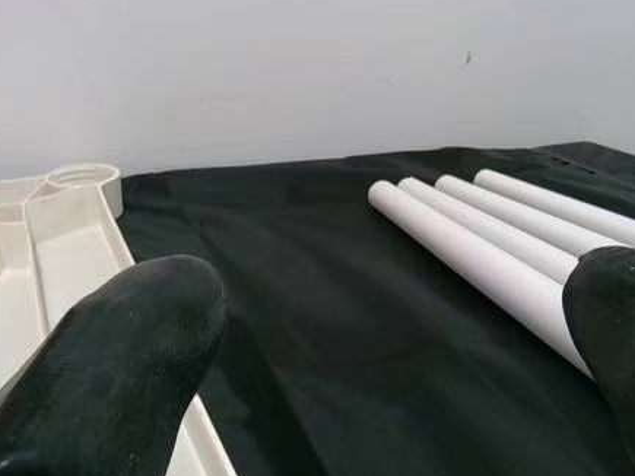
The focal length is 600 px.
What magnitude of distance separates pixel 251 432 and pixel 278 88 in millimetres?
342

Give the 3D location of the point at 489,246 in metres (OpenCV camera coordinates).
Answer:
(0.121, 0.006, 0.411)

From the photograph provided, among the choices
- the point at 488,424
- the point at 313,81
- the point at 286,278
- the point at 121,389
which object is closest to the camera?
the point at 121,389

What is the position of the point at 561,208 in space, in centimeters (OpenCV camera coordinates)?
(20.5, -2.5, 49.0)

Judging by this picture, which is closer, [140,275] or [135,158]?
[140,275]

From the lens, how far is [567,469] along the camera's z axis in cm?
25.4

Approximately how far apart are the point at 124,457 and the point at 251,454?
21.5 centimetres

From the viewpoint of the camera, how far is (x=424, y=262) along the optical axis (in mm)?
441

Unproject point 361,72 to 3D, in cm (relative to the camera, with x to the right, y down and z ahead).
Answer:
(4.2, -15.7, 56.7)

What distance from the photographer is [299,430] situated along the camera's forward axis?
11.01 inches

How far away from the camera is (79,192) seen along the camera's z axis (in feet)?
1.553

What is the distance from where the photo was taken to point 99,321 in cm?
7.1

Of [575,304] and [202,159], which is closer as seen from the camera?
[575,304]

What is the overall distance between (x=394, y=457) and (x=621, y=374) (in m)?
0.197

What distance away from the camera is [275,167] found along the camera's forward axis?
562 millimetres

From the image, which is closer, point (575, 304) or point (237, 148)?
point (575, 304)

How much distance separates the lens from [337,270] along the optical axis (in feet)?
1.389

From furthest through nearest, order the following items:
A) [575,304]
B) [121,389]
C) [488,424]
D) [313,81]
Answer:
1. [313,81]
2. [488,424]
3. [575,304]
4. [121,389]

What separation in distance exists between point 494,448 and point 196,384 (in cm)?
21.6

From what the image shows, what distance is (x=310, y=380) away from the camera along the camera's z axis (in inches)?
12.31

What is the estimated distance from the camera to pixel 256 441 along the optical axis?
0.274 meters

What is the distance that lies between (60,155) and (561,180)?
45.3cm

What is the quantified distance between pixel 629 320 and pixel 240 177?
18.99 inches
